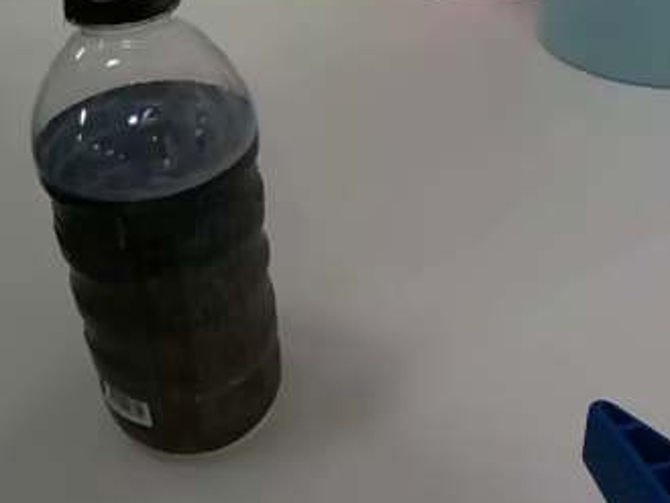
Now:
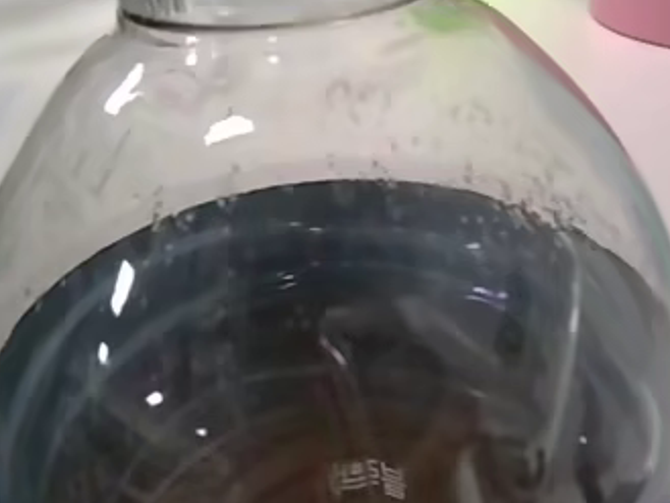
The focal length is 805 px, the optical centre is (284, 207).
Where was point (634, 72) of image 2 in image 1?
[407, 11]
